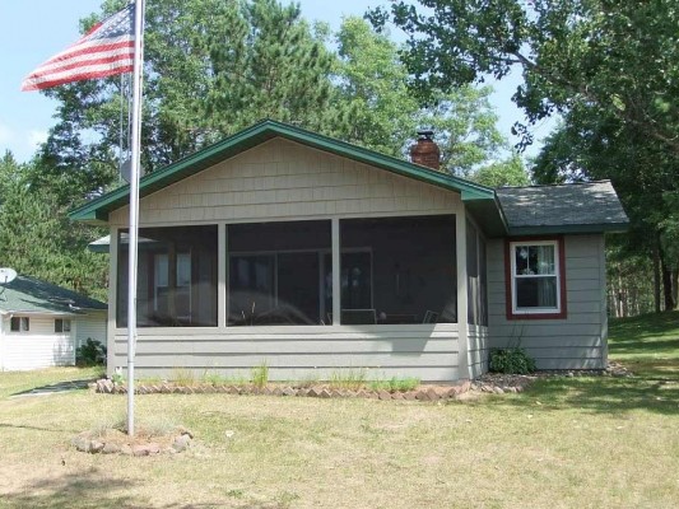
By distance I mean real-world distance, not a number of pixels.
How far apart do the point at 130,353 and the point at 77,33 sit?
30173 mm

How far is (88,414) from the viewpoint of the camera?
9584 millimetres

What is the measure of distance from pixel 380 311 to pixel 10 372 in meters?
16.1

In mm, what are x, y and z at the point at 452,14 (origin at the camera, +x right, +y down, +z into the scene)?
(2340, -4954, 15503)

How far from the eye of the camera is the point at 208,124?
2573 cm

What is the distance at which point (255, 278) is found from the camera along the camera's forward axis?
38.7 ft

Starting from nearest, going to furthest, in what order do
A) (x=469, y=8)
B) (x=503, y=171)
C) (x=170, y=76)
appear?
(x=469, y=8) < (x=170, y=76) < (x=503, y=171)

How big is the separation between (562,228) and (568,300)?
137 centimetres

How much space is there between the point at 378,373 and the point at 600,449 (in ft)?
13.9

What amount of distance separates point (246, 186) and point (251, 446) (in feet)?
17.1

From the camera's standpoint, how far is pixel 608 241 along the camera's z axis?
106ft

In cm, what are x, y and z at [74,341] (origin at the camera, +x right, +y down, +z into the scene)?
(-975, 321, 2788)

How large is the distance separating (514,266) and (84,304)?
1923cm

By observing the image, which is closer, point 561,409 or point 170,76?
point 561,409

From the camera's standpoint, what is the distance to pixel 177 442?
7641mm

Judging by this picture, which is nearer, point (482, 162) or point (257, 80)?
point (257, 80)

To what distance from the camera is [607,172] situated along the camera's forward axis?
27.0 m

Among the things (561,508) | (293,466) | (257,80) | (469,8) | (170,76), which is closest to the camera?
(561,508)

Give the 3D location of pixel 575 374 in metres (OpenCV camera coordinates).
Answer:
(4.16, 2.12, 13.22)

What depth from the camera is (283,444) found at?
25.7 ft

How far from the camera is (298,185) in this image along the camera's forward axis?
38.7 ft

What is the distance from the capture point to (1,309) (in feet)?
78.2

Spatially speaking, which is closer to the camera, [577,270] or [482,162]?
[577,270]
